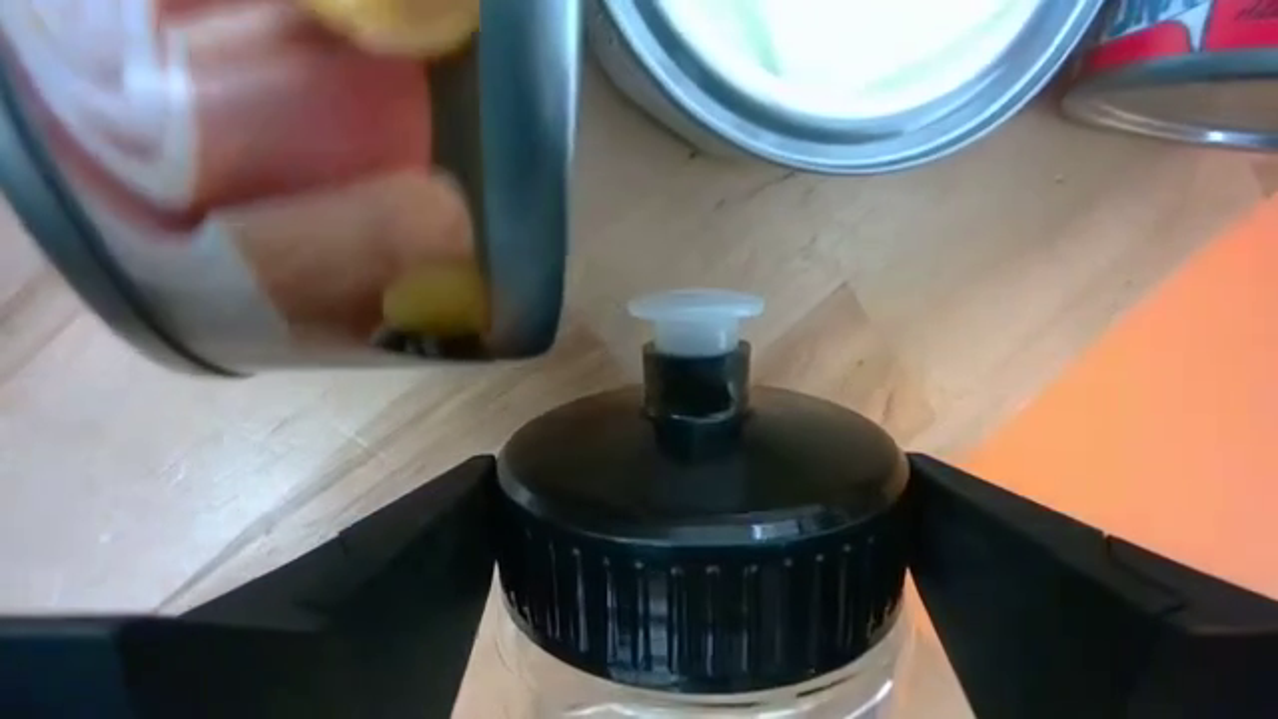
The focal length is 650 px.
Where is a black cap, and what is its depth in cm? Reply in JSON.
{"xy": [703, 522], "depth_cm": 7.8}
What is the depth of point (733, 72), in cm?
9.2
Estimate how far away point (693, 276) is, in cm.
13.1
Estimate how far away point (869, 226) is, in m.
0.134
